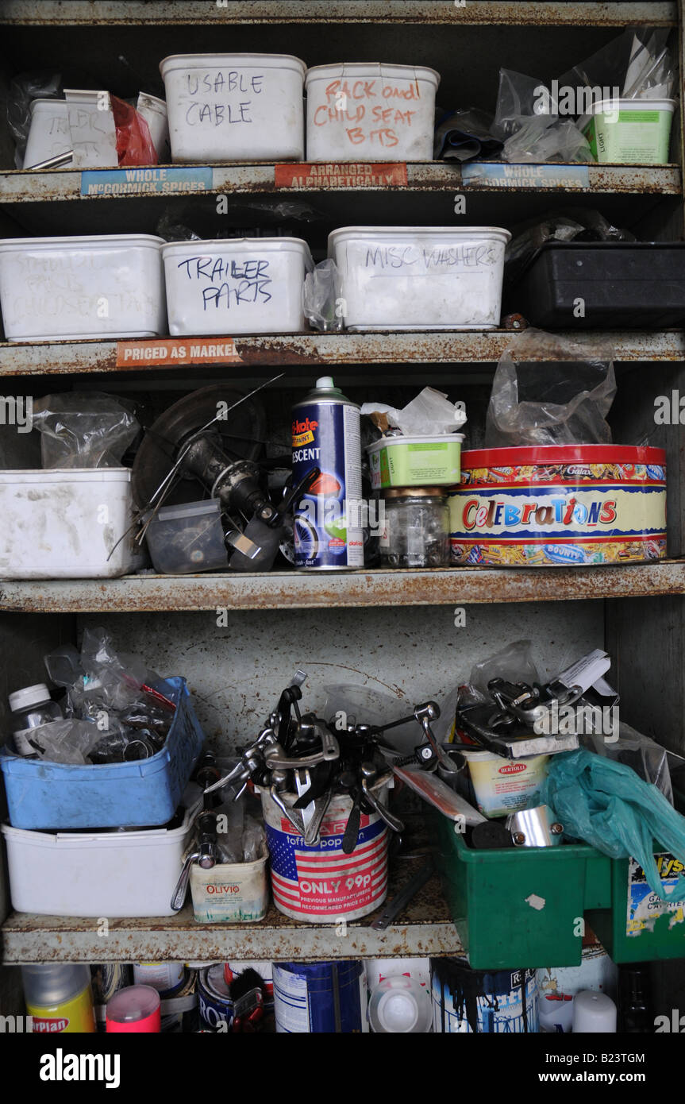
Q1. Next, the distance between the clear plastic bag @ 551,393 and the dusty white container @ 419,275.
A. 19.0 centimeters B. 34.7 centimeters
A1. A

Q2. Distance from the plastic lid @ 53,982 to the green plastic crate @ 522,899?
A. 10.3 centimeters B. 48.3 centimeters C. 22.3 centimeters D. 4.8 centimeters
A2. B

Q3. Please, the length of the plastic lid @ 53,982?
A. 6.7 centimeters B. 14.5 centimeters
A3. A

Q4. In the real world, how wide is the aerosol spray can @ 334,481?
A. 11.0 centimeters B. 18.9 centimeters C. 3.7 centimeters D. 6.4 centimeters
A4. D

Q5. The aerosol spray can @ 334,481, length end to end?
A. 32.2 centimeters B. 18.1 centimeters C. 10.2 centimeters
A5. B

